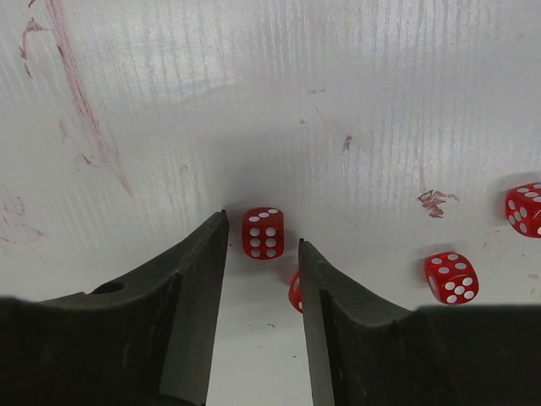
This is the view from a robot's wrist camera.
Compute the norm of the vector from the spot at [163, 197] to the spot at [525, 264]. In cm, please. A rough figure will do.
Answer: 18 centimetres.
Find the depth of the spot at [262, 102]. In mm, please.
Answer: 132 millimetres.
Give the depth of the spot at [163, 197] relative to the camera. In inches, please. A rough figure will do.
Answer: 6 inches.
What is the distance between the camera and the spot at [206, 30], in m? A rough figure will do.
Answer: 0.12 metres.
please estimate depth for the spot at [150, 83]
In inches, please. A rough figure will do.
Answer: 5 inches.
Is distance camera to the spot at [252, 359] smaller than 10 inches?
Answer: Yes.
